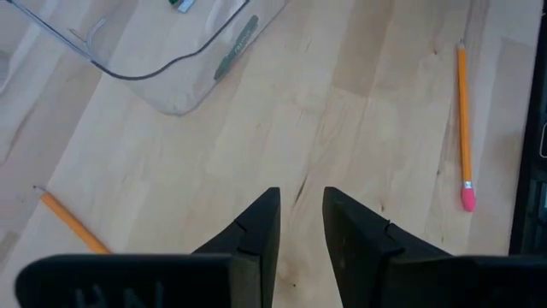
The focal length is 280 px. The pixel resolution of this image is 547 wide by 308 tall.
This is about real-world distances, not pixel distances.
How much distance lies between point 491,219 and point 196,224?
310 mm

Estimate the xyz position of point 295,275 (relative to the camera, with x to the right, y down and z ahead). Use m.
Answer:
(0.019, 0.114, 0.268)

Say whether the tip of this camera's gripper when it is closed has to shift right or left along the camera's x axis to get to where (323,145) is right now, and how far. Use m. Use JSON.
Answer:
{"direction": "right", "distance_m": 0.041}

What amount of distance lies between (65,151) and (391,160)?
0.339m

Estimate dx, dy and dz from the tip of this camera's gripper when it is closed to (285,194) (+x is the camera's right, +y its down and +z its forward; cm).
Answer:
(0.0, 1.9, 17.3)

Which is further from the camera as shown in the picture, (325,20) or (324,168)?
(325,20)

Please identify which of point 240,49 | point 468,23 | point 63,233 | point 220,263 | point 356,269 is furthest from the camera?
point 468,23

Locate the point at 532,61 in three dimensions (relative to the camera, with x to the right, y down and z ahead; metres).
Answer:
(0.317, -0.119, 0.338)

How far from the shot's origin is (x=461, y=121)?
1.021 feet

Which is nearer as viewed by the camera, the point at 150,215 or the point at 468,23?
the point at 150,215

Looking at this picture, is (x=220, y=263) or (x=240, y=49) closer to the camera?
(x=220, y=263)

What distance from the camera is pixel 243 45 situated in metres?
0.312

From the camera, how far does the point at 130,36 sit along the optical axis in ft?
1.002

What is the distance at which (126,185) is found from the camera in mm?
273

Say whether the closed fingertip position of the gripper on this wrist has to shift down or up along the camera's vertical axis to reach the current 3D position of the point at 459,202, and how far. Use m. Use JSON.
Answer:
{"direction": "down", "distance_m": 0.029}

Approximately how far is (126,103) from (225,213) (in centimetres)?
15.6

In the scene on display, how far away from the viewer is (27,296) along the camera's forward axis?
0.123 ft

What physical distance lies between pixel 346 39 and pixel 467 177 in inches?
8.01

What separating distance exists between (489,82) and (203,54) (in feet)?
1.107

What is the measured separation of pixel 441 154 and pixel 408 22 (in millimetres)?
166

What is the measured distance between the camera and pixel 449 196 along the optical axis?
0.295 meters

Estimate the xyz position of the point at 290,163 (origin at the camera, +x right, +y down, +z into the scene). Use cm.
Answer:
(1.5, 0.7, 29.0)

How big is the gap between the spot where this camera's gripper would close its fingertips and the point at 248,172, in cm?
18.0

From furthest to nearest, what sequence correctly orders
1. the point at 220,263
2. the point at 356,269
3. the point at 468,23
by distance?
the point at 468,23 → the point at 356,269 → the point at 220,263

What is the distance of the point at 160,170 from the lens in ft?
0.914

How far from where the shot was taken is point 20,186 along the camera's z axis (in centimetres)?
26.6

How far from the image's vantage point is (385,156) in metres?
0.299
